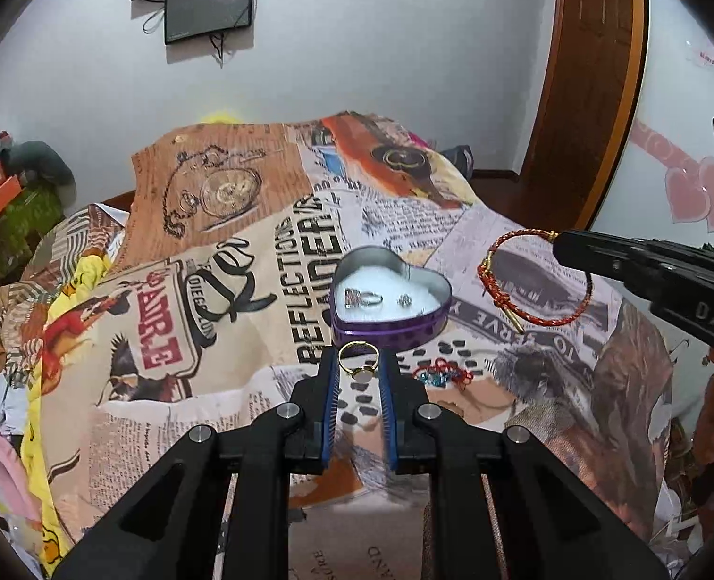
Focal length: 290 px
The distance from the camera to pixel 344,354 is 0.213 m.
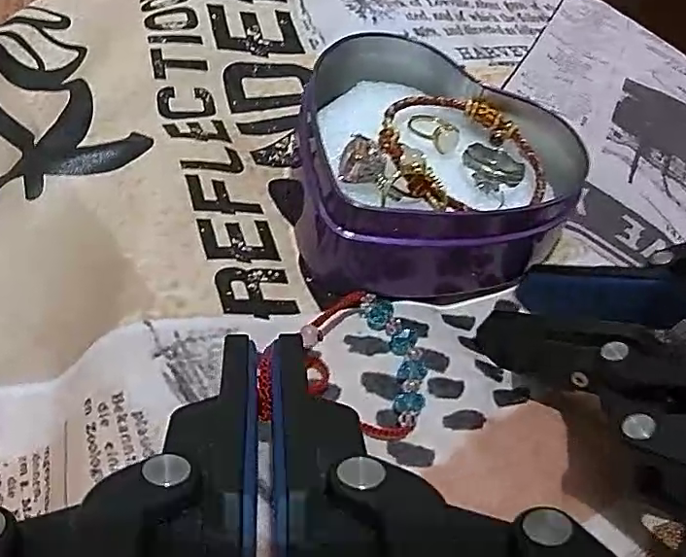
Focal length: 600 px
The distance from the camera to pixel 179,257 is 0.158 m.
